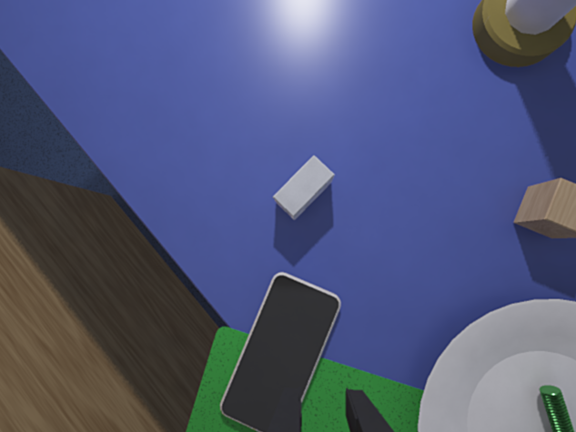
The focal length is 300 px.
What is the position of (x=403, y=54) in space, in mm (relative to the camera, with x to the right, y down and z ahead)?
(122, -170, 318)

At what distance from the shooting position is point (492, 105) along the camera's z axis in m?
0.31

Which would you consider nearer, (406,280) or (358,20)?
(406,280)

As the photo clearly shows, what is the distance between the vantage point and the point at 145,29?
336 millimetres

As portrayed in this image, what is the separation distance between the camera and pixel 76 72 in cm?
33.5

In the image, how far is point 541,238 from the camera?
0.29 m

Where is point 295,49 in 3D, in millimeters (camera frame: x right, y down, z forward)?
(8, -178, 325)

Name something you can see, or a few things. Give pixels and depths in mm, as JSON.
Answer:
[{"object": "block", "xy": [304, 187], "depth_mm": 274}, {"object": "plate", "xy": [504, 383], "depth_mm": 274}, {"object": "phone", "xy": [279, 349], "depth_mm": 284}]

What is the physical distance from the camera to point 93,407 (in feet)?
1.62

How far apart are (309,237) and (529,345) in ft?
0.76

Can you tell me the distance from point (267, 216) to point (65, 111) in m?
0.25

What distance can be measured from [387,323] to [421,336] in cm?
3.6

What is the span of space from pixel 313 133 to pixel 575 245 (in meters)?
0.28

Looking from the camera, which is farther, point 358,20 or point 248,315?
point 358,20

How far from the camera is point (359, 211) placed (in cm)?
30.3

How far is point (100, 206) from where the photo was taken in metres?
1.06

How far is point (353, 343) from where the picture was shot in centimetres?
28.9
